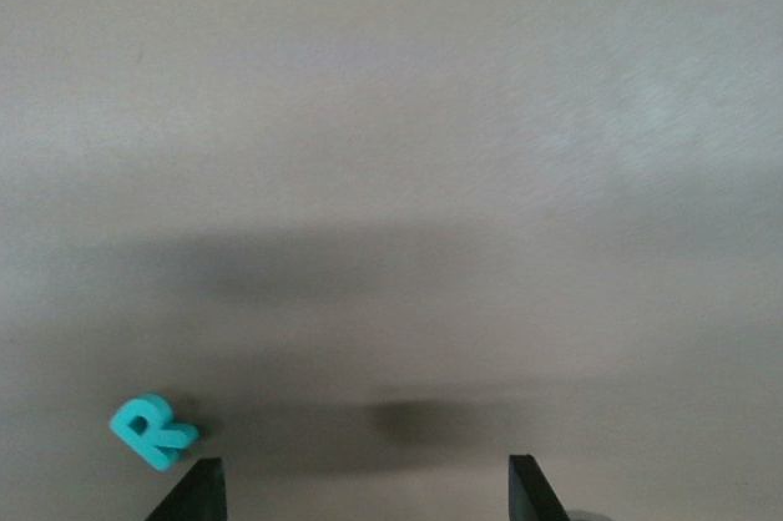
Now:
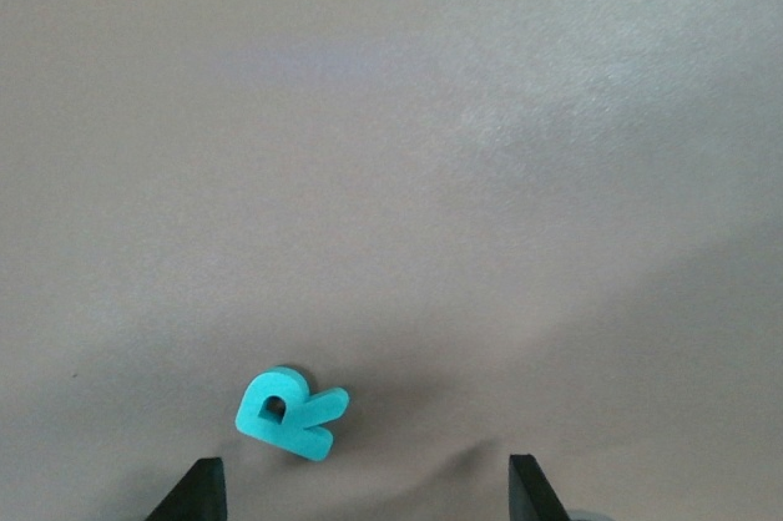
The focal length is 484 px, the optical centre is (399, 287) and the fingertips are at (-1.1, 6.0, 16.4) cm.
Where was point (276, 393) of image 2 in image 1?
[142, 414]
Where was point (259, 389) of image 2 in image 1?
[130, 408]
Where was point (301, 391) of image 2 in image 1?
[161, 419]
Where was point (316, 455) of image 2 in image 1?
[159, 466]
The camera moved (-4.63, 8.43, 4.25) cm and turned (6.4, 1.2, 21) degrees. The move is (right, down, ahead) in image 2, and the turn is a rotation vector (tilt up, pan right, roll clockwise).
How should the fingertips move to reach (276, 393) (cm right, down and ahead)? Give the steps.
Match in image 1: (142, 414)
Lens distortion: small
Corrected for the turn = (142, 414) rotated by (-6.4, -1.2, -21) degrees = (193, 567)
Shift in y = 567 - 393 = 174 px
Pixels from centre = 567 - 287 = 280 px
Depth = (focal length * move down - pixels from centre * move ahead) / shift = (484 * 8.43 - 280 * 4.25) / 174 = (4080.12 - 1190) / 174 = 2890.12 / 174 = 16.6 cm
Right of the camera = (x - centre x) * depth / focal length = (276 - 399) * 16.6 / 484 = -4.2 cm
Down from the camera = (y - centre y) * depth / focal length = (393 - 287) * 16.6 / 484 = 3.6 cm
From the fingertips = (right, down, depth) - fingertips = (-4.2, 3.6, 16.6) - (-1.1, 6.0, 16.4) = (-3.1, -2.4, 0.2) cm
If I closed now, would that point be between the fingertips? no
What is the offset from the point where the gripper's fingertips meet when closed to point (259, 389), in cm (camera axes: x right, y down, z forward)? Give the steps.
Match in image 1: (130, 408)
Lens distortion: small
Corrected for the turn = (130, 408) rotated by (-6.4, -1.2, -21) degrees = (179, 565)
Shift in y = 565 - 389 = 176 px
Pixels from centre = 565 - 287 = 278 px
Depth = (focal length * move down - pixels from centre * move ahead) / shift = (484 * 8.43 - 278 * 4.25) / 176 = (4080.12 - 1181.5) / 176 = 2898.62 / 176 = 16.5 cm
Right of the camera = (x - centre x) * depth / focal length = (259 - 399) * 16.5 / 484 = -4.8 cm
Down from the camera = (y - centre y) * depth / focal length = (389 - 287) * 16.5 / 484 = 3.5 cm
From the fingertips = (right, down, depth) - fingertips = (-4.8, 3.5, 16.5) - (-1.1, 6.0, 16.4) = (-3.7, -2.5, 0.1) cm
If I closed now, would that point be between the fingertips? no
